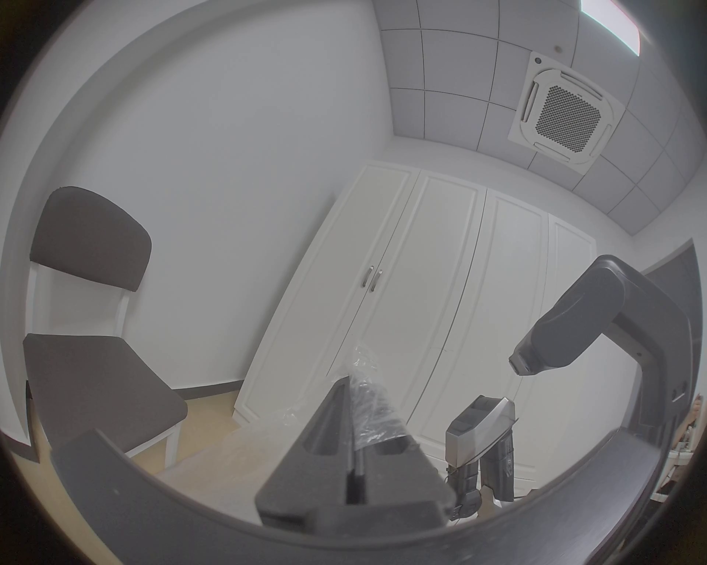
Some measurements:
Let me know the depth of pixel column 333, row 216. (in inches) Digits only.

40.3

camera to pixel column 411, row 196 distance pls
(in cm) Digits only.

94.8

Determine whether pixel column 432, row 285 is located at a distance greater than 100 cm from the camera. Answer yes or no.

No

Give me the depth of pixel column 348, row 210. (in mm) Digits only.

1017

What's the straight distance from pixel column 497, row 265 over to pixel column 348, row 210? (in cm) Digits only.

80.4

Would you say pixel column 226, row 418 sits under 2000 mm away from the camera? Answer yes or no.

Yes

